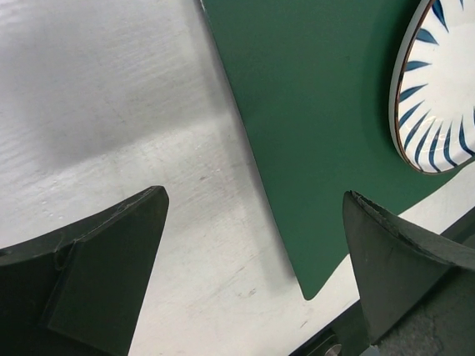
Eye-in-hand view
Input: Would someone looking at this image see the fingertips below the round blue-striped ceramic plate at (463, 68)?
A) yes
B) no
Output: A
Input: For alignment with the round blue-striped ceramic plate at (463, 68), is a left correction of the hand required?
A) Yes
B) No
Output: B
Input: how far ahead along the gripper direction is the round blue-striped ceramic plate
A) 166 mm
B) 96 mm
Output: A
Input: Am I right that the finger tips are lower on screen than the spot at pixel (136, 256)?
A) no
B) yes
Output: A
